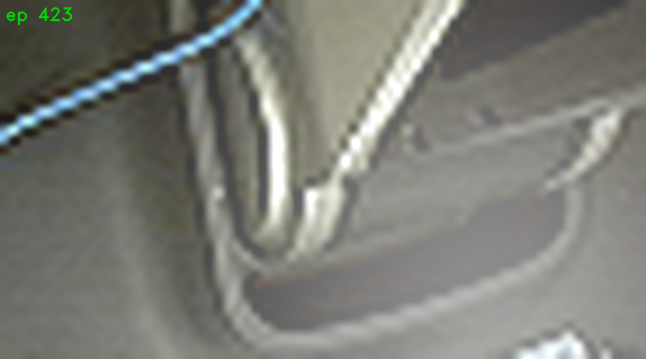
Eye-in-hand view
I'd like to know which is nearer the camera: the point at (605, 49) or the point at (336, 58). The point at (605, 49).
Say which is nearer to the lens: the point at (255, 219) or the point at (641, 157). The point at (255, 219).
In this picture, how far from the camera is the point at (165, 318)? 0.372 m.
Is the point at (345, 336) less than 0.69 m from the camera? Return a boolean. True
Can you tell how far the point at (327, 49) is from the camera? 0.304 m.
